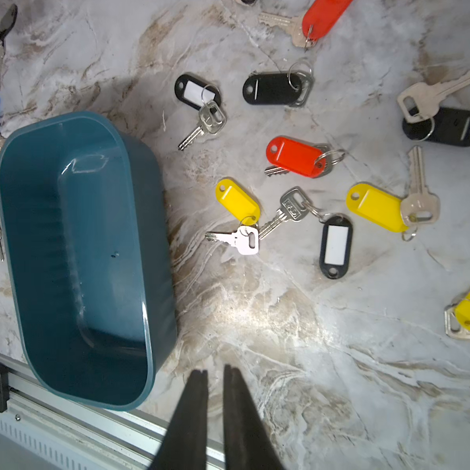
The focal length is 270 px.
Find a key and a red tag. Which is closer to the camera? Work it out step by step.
Key: at (418, 207), depth ≈ 19.3 cm
Red tag: at (291, 154), depth ≈ 21.9 cm
Comparison: 19.3 < 21.9
Answer: key
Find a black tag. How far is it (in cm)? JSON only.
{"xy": [461, 128], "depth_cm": 17.9}
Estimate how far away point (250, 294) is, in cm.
25.1
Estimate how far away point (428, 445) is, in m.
0.211
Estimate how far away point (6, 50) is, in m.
0.329
